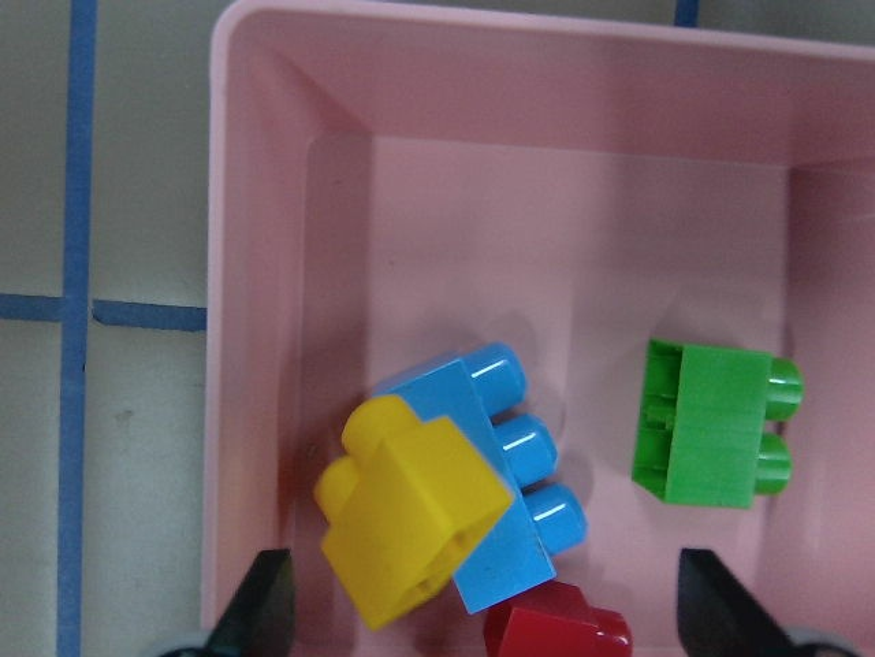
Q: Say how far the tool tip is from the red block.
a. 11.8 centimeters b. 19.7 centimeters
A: a. 11.8 centimeters
